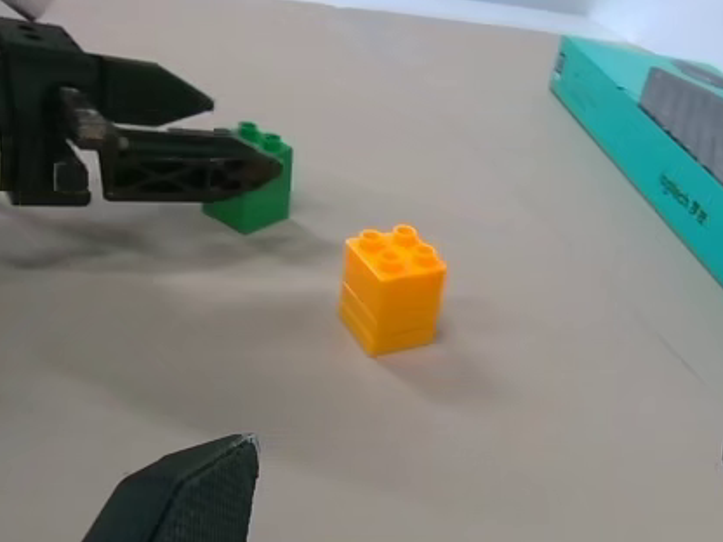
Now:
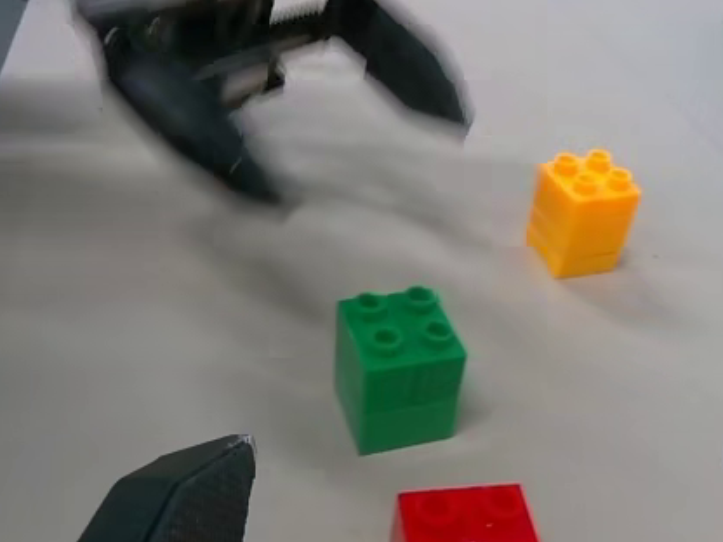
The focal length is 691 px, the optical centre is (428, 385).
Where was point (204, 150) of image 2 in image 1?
moved
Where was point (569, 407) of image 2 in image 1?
[377, 497]
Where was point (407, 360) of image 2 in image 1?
hidden
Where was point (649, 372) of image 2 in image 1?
[462, 451]
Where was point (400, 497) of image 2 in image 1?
out of view
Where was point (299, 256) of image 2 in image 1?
[87, 346]
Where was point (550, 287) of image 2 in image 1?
[363, 366]
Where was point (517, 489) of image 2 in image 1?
out of view
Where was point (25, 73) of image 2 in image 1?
out of view
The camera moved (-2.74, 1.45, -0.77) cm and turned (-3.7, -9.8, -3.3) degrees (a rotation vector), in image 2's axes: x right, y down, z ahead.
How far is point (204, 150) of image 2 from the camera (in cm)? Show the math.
Same point in image 1: it moved, so can't triangulate
Depth by eye: about 19.7 cm
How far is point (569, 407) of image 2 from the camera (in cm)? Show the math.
Same point in image 1: (377, 497)
Lens distortion: small
Without the rotation = (377, 497) rotated by (3.7, 9.8, 3.3) degrees = (490, 452)
Parallax in x = 490 - 569 = -79 px
Pixels from centre = 490 - 428 = 62 px
Depth = (focal length * move right - pixels from centre * move ahead) / parallax = (691 * (-2.74) - 62 * (-0.77)) / (-79) = (-1893.34 - (-47.74)) / (-79) = -1845.6 / (-79) = 23.4 cm
